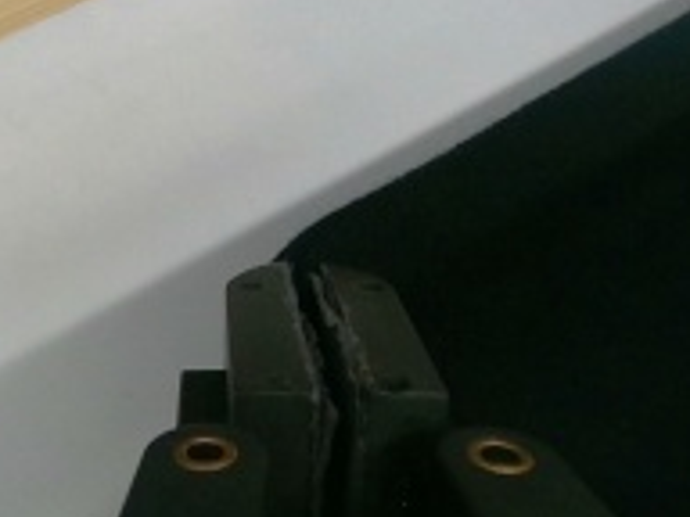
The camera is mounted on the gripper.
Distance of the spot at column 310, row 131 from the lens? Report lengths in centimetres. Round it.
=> 25 cm.
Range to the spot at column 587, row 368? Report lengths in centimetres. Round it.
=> Depth: 20 cm.
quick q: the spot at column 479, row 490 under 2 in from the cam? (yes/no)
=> no
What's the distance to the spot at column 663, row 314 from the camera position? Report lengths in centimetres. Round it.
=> Estimated at 21 cm.
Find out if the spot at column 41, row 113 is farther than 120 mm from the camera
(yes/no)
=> yes
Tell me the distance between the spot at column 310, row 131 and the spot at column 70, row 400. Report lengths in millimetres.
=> ~110 mm
